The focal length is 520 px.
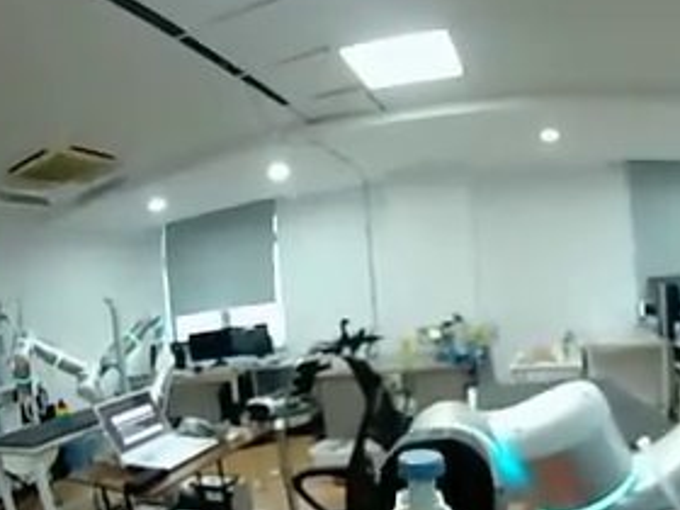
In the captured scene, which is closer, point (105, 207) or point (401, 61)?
point (401, 61)

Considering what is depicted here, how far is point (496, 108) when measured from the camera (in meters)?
3.386

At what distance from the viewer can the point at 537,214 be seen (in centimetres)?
478.2

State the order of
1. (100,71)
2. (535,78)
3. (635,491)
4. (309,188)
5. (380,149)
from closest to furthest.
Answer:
(635,491)
(100,71)
(535,78)
(380,149)
(309,188)

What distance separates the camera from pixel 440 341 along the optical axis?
378.9cm

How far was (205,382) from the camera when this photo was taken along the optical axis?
205.54 inches

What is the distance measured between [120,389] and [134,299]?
10.368 ft

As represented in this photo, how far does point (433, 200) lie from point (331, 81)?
2.223m

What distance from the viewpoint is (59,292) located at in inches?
188.42

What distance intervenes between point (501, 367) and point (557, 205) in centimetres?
171.8

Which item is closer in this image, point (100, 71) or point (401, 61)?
point (100, 71)

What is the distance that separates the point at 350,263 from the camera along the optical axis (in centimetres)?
535.4

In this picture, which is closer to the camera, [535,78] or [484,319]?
[535,78]

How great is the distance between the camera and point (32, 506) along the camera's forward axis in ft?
10.935

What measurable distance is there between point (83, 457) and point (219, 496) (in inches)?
106.39

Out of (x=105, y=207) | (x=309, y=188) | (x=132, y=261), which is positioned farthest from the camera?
(x=132, y=261)

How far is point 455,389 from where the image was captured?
339.6 cm

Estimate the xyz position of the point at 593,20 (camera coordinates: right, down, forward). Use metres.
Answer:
(1.206, -1.311, 2.283)

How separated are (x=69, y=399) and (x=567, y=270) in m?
5.070

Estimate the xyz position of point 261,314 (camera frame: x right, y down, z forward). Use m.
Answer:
(-0.879, 0.629, 5.669)

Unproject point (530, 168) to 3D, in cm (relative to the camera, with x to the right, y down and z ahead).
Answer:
(182.7, -91.3, 484.5)

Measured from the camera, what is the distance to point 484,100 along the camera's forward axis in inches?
133.77

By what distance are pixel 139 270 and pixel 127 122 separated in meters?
3.137
